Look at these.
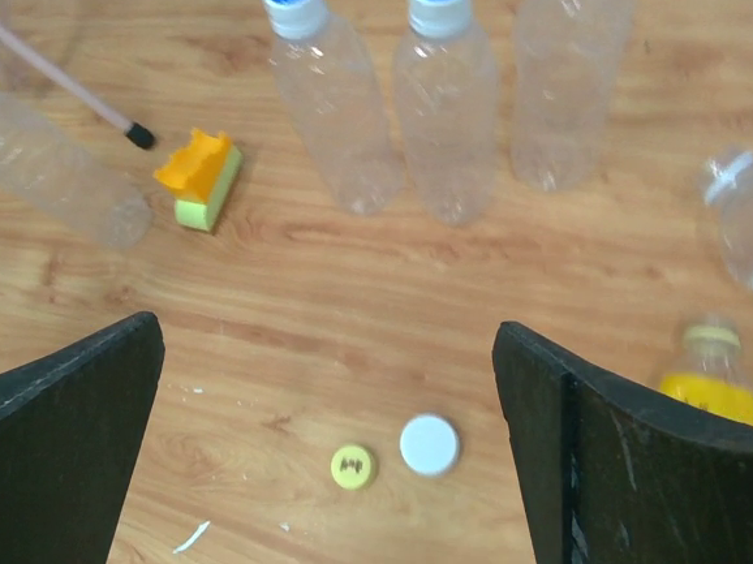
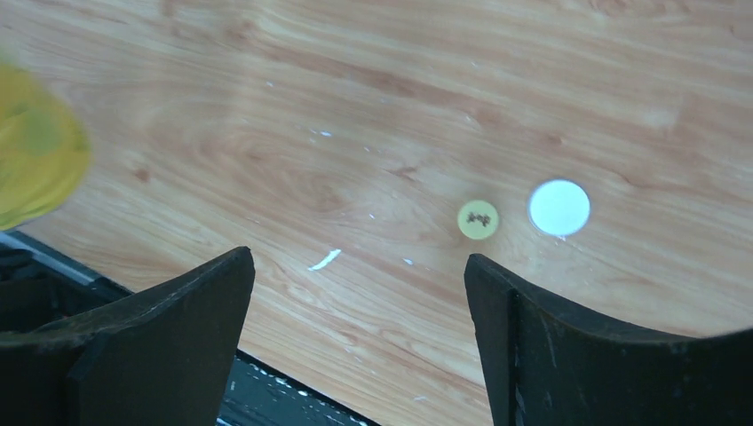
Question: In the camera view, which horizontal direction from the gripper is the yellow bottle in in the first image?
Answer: Right

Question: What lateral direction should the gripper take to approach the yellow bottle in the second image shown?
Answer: Left

